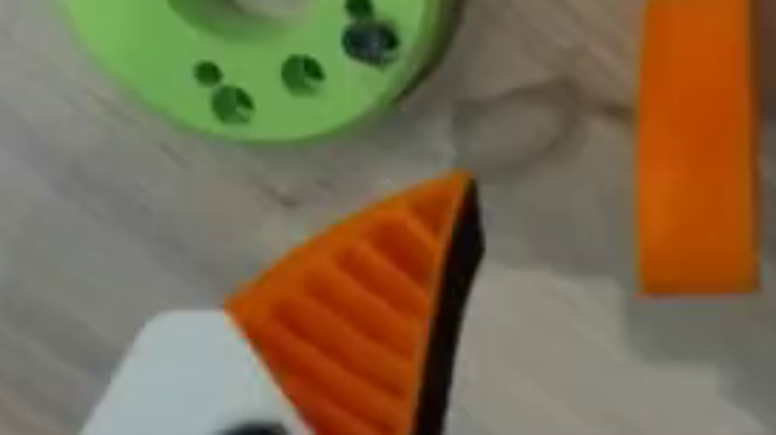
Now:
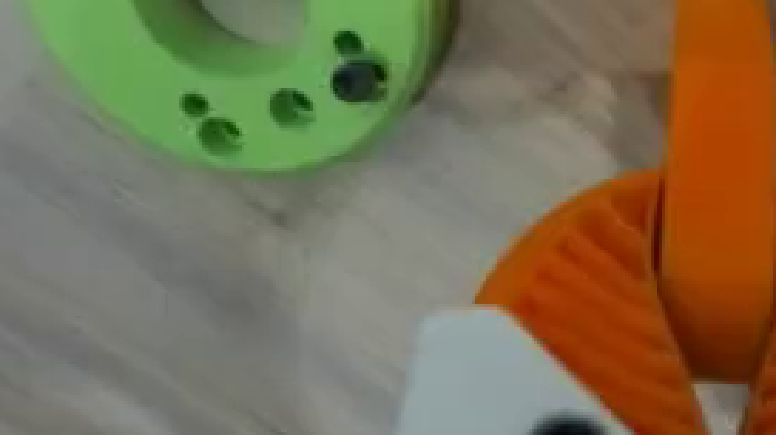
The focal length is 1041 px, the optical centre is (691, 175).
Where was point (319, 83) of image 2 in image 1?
[331, 46]
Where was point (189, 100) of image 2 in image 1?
[202, 69]
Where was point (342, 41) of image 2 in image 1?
[353, 3]
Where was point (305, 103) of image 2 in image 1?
[316, 71]
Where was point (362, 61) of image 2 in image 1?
[373, 24]
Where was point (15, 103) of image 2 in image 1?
[30, 86]
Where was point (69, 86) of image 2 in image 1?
[84, 67]
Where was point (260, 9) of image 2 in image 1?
out of view
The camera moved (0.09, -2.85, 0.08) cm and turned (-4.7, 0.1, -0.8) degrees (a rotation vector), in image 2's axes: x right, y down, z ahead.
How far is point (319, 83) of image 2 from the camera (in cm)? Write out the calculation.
In image 1: (331, 46)
Lens distortion: small
Corrected for the turn = (331, 46) rotated by (4.7, -0.1, 0.8) degrees = (326, -47)
Shift in y = -47 - 83 = -130 px
Pixels from centre = -47 - 175 = -222 px
Depth = (focal length × move down - pixels from centre × move ahead) / shift = (1041 × (-2.85) - (-222) × 0.08) / (-130) = (-2966.85 - (-17.76)) / (-130) = -2949.09 / (-130) = 22.7 cm
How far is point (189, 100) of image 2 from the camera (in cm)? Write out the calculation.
In image 1: (202, 69)
Lens distortion: small
Corrected for the turn = (202, 69) rotated by (4.7, -0.1, 0.8) degrees = (196, -25)
Shift in y = -25 - 100 = -125 px
Pixels from centre = -25 - 175 = -200 px
Depth = (focal length × move down - pixels from centre × move ahead) / shift = (1041 × (-2.85) - (-200) × 0.08) / (-125) = (-2966.85 - (-16)) / (-125) = -2950.85 / (-125) = 23.6 cm
